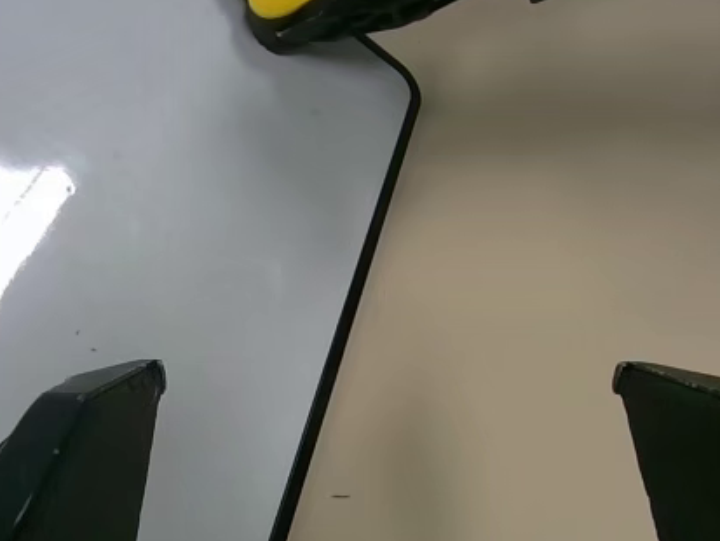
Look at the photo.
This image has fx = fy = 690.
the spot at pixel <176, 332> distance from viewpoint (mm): 170
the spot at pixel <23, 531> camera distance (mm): 58
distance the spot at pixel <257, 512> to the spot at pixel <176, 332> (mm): 48
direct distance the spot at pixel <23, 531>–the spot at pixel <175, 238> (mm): 130
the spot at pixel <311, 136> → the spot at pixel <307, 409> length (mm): 93
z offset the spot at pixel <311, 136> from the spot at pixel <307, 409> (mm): 46
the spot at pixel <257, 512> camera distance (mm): 160
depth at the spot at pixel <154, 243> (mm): 178
